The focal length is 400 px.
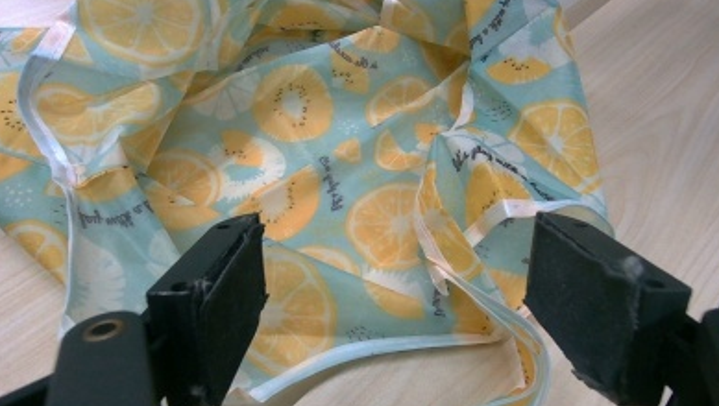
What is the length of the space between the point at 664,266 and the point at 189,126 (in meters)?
0.256

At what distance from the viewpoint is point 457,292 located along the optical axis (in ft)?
0.528

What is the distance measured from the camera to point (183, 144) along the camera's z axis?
9.19 inches

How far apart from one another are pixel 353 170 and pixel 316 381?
110 mm

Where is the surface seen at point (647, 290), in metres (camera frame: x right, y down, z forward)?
(0.047, 0.014, 0.064)

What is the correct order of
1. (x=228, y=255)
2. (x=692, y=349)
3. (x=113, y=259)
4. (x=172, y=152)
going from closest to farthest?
(x=692, y=349) → (x=228, y=255) → (x=113, y=259) → (x=172, y=152)

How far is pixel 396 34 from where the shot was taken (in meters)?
0.252

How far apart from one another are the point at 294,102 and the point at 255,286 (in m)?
0.167

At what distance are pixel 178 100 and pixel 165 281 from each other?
0.531 ft

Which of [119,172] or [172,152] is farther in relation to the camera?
[172,152]

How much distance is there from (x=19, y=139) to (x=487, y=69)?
244 mm

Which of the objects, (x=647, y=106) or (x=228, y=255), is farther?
(x=647, y=106)

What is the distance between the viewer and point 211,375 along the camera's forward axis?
2.78 inches

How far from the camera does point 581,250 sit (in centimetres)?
7.9

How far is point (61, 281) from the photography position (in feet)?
0.576

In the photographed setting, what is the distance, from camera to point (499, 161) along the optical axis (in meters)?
0.168

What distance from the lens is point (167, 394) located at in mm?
70

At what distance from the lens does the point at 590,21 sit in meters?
0.318

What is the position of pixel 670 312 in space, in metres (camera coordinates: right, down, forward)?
(0.052, 0.018, 0.065)

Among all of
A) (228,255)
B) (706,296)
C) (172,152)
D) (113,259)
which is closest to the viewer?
(228,255)

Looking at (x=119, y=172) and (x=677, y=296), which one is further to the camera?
(x=119, y=172)

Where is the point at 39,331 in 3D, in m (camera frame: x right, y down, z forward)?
(-0.137, 0.055, 0.172)
